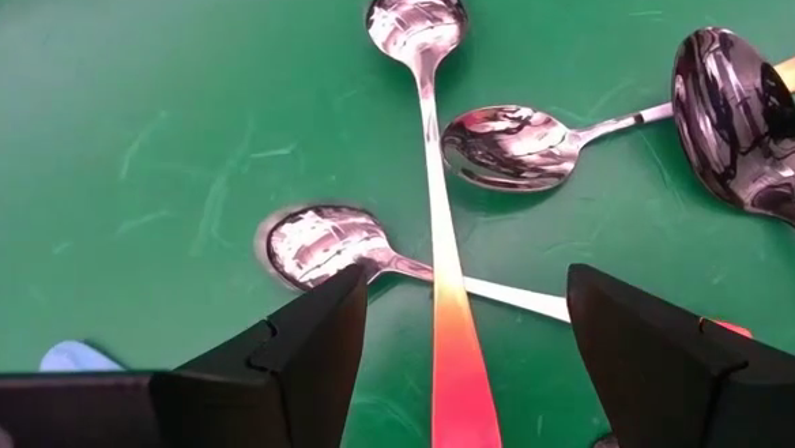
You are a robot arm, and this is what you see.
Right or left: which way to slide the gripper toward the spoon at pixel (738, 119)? right
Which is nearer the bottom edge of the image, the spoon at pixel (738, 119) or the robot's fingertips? the robot's fingertips
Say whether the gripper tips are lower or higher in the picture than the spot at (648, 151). lower
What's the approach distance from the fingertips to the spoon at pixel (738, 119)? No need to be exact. 4 cm
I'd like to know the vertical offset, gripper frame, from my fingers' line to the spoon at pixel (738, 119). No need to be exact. up 3 cm
